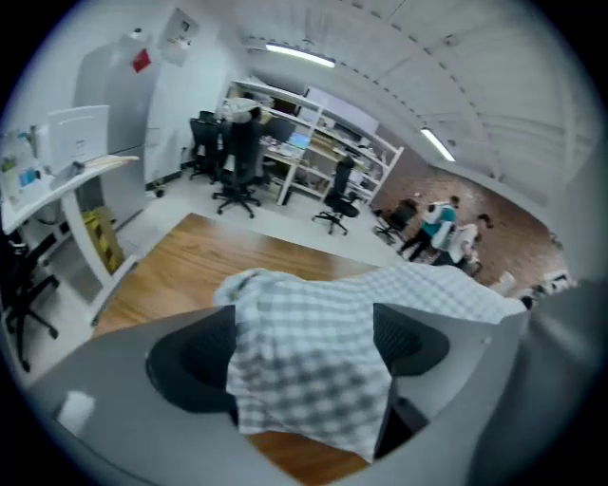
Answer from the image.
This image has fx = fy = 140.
The point at <406, 335> appears at a camera distance of 51 mm.
Measured from the camera, the point at <402, 335> is 54 mm away.
The camera is separated from the point at <388, 346> by 64 mm.
The real-world distance between the point at <388, 346> and the point at <402, 335> is approximately 18 mm.
